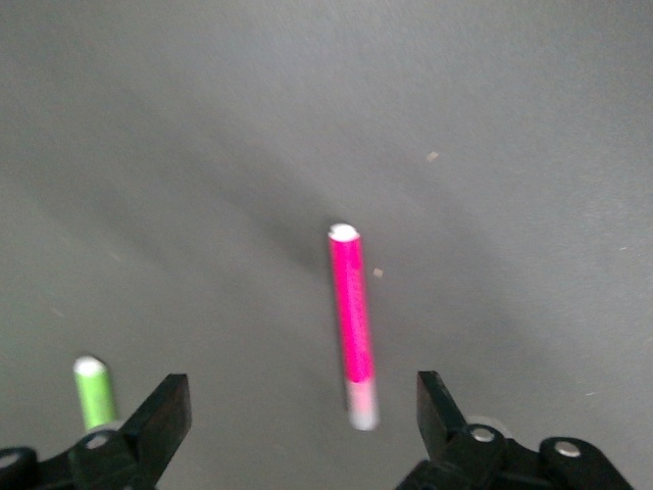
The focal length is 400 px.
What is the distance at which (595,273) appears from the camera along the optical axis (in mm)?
217

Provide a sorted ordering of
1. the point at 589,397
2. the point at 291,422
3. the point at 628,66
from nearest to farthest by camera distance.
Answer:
the point at 628,66
the point at 589,397
the point at 291,422

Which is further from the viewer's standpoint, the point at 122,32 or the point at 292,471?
the point at 292,471

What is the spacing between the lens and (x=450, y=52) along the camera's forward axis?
19.6cm

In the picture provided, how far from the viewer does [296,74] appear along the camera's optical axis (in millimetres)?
210

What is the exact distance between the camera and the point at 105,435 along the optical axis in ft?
0.35

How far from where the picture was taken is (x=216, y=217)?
0.24 m

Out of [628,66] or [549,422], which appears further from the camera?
[549,422]

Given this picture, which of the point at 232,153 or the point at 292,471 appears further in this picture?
the point at 292,471

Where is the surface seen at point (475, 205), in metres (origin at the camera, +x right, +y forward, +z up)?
(0.080, 0.216, 0.024)

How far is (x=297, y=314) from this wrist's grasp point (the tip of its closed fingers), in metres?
0.09

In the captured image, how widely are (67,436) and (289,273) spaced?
23.9 cm

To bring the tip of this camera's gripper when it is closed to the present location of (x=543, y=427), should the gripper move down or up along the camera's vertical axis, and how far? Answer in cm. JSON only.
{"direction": "down", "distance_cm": 5.1}

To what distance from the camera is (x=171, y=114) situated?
8.88 inches

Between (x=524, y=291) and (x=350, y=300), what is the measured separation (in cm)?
10.0

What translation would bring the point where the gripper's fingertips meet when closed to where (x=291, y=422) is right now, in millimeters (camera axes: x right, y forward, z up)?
(-17, 112, -59)

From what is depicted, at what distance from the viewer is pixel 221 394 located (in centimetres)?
27.8

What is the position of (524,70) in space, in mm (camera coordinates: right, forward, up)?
(96, 194, 88)

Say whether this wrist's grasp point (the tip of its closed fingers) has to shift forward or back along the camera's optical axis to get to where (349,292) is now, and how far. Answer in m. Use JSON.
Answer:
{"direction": "forward", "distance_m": 0.066}

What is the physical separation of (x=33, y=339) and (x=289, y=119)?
0.25 meters

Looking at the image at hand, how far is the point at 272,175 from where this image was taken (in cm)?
22.7

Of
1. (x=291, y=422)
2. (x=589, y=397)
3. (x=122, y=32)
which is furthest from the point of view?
(x=291, y=422)

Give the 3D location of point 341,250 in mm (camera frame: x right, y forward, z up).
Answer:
(6, 222, -1)

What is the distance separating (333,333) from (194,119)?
0.15m

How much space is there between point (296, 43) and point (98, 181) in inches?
5.81

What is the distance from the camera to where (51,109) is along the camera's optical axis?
0.23m

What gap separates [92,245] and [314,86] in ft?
0.58
